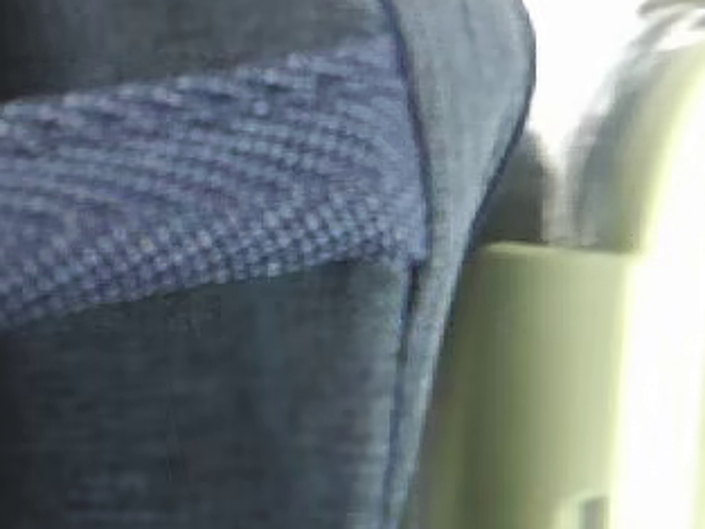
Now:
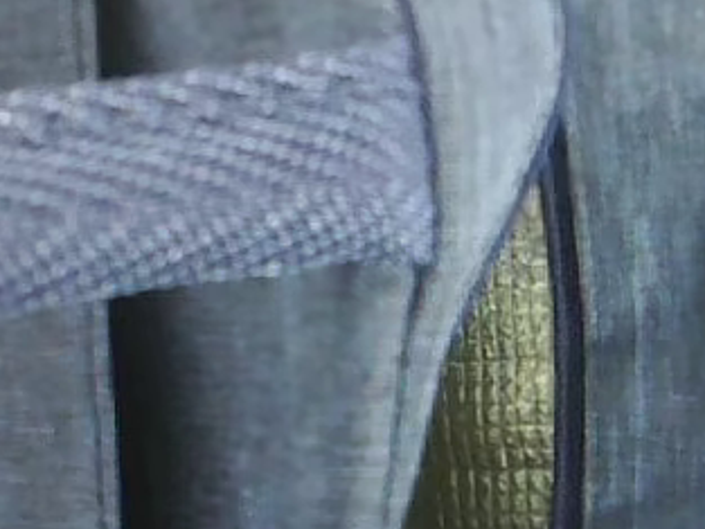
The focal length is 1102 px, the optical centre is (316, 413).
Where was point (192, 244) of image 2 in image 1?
moved
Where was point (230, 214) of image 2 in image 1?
moved
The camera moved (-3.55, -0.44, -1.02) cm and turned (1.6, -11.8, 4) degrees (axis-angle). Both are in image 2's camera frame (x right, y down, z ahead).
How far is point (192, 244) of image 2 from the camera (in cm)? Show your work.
Match in image 1: it moved, so can't triangulate
Depth by eye: about 11.2 cm
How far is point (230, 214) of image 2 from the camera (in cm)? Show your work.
Match in image 1: it moved, so can't triangulate
Depth by eye: about 11.1 cm
